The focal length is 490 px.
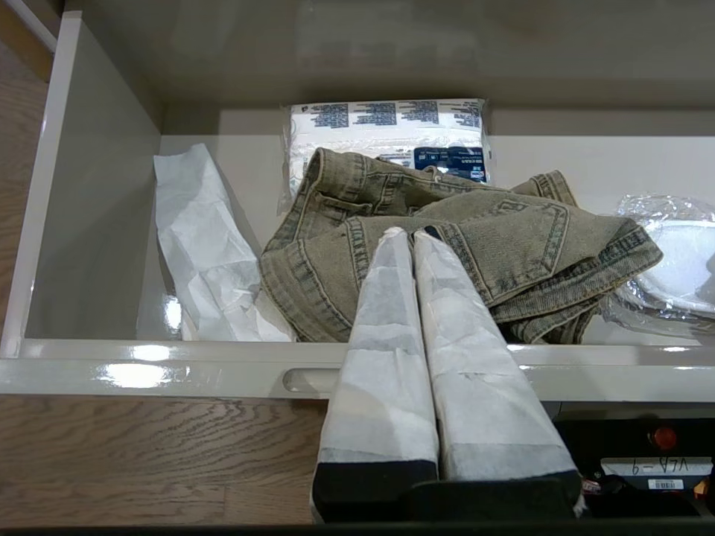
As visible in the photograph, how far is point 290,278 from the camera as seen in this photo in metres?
0.37

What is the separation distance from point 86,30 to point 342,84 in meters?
0.22

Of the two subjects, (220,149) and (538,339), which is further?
(220,149)

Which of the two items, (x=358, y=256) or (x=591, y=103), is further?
(x=591, y=103)

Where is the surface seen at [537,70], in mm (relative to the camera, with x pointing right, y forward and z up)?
(169, 455, 185)

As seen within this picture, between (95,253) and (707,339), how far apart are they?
554mm

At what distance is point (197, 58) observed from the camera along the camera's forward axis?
0.44 metres

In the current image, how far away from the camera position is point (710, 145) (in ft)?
1.67

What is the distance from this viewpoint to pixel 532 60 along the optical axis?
0.44 meters

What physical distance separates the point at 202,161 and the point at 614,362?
1.357 ft

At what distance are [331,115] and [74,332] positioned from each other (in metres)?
0.30

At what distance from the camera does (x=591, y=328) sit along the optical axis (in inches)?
18.16

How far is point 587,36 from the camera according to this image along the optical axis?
16.00 inches

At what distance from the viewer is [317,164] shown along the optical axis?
1.371 feet

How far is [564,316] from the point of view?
0.34 meters

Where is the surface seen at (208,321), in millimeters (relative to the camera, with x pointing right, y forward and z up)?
(-120, 395, -43)

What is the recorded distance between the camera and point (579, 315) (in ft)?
1.12

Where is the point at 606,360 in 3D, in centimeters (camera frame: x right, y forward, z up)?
(14.0, 26.9, -5.2)

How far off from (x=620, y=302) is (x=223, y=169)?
41.3cm

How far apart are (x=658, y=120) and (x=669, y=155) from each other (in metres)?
0.04
